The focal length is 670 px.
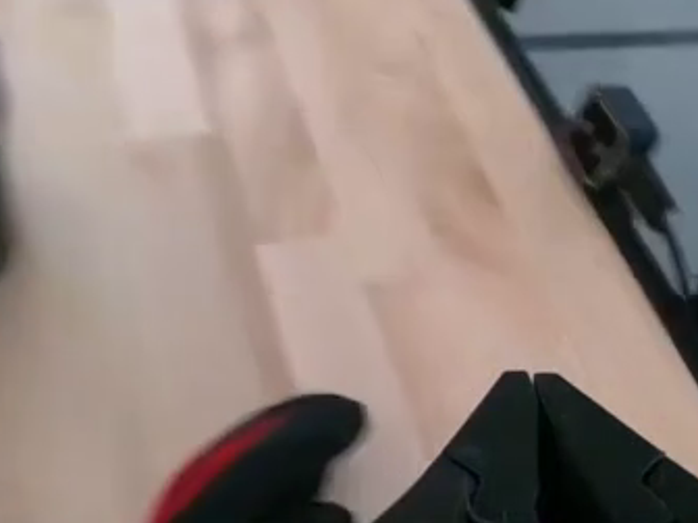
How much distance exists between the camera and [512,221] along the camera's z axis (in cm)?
37.6

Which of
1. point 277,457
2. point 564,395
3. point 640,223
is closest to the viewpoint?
point 564,395

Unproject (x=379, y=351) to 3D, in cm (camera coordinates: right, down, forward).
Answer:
(1.5, 4.3, 32.0)

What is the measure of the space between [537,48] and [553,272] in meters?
1.688

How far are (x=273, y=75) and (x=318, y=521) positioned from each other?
27.4 cm

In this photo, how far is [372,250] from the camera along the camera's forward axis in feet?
1.161

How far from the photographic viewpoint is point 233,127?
15.54 inches

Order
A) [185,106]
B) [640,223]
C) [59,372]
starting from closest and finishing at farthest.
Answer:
[59,372] < [640,223] < [185,106]

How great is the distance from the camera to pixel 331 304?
333 mm

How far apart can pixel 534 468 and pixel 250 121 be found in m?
0.351

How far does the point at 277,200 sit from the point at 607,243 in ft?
0.614

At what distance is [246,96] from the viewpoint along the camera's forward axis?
41.0 cm

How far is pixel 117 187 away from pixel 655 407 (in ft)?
0.955

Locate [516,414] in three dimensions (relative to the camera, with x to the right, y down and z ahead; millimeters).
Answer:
(22, 20, 84)

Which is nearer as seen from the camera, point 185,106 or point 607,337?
point 607,337

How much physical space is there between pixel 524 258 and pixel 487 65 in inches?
6.37

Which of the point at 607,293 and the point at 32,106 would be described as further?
the point at 32,106

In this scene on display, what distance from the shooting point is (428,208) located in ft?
1.227

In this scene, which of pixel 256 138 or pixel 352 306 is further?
pixel 256 138

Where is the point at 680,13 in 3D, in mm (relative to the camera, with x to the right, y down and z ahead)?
(1088, -824, 2087)

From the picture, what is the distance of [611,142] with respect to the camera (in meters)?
0.362

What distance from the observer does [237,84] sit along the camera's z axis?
0.416 metres

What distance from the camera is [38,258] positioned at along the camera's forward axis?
334 millimetres
